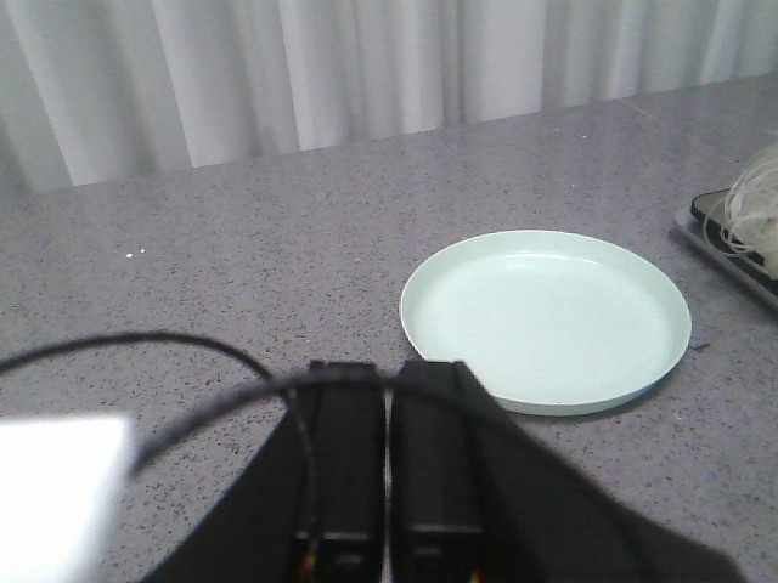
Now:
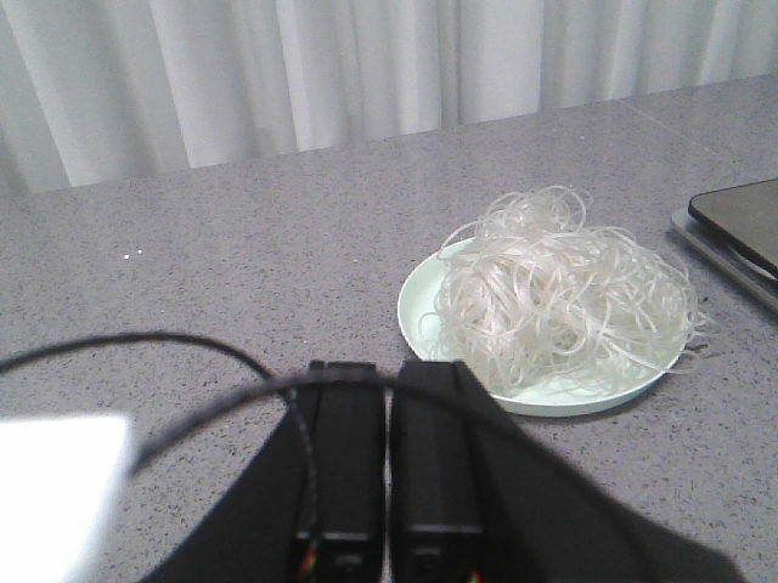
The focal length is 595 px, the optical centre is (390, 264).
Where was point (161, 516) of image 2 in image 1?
[164, 514]
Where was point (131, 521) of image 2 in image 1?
[135, 519]
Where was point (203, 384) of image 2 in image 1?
[206, 382]
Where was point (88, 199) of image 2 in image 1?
[90, 198]
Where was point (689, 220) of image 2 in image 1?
[691, 219]
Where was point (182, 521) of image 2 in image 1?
[186, 519]
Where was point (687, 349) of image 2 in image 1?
[690, 348]
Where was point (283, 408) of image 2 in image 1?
[284, 408]
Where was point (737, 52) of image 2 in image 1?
[739, 52]
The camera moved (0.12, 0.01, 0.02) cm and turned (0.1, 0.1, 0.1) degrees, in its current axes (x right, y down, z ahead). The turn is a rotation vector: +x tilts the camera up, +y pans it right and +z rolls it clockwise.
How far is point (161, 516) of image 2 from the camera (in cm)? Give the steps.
In image 1: (164, 514)
Lens distortion: small
Without the rotation = (164, 514) rotated by (-0.1, -0.1, -0.1) degrees = (163, 516)
Parallax in x = 163 - 161 = 2 px, too small to triangulate
Estimated depth: about 31.2 cm
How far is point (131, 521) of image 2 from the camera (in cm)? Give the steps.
In image 1: (135, 519)
Lens distortion: small
Without the rotation = (135, 519) rotated by (-0.1, -0.1, -0.1) degrees = (134, 521)
Parallax in x = 134 - 131 = 3 px, too small to triangulate
Estimated depth: about 31.1 cm
